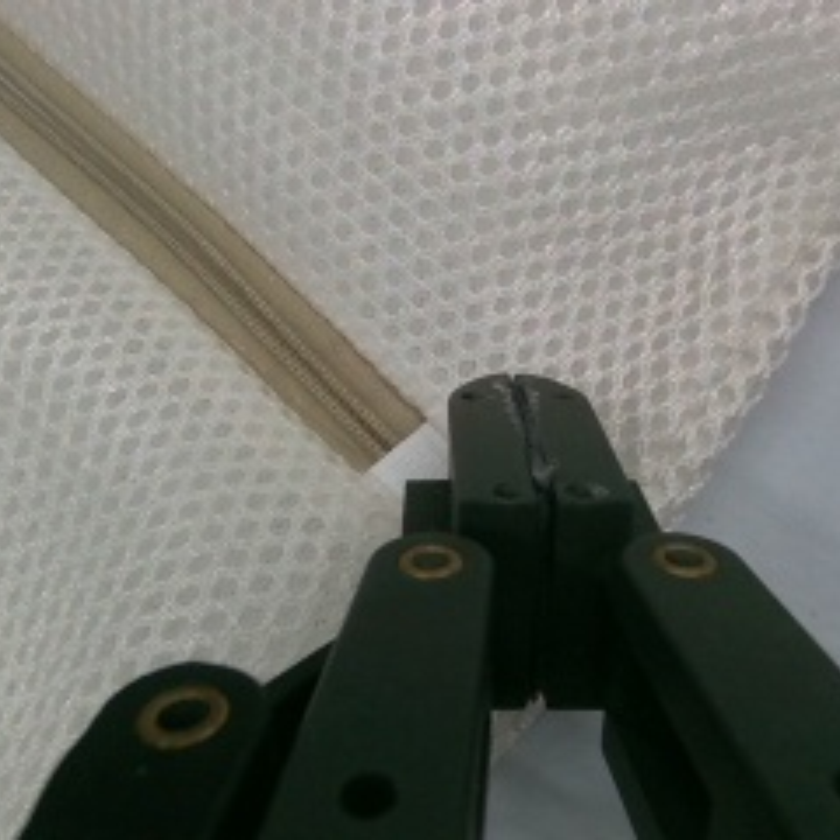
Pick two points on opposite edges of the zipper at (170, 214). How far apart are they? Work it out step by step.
True span ≈ 1.3 cm
Opposite edges: (134, 253), (192, 192)
Span in the image = √((192 − 134)² + (253 − 192)²) = 84 px
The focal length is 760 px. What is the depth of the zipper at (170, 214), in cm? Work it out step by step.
Distance from the camera = focal length × true span / span in the image = 760 × 1.3 / 84 = 11.8 cm
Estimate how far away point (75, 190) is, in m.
0.13
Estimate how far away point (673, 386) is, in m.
0.10
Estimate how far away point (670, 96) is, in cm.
9.9
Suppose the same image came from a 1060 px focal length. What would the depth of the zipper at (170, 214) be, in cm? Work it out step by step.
Distance from the camera = focal length × true span / span in the image = 1060 × 1.3 / 84 = 16.4 cm
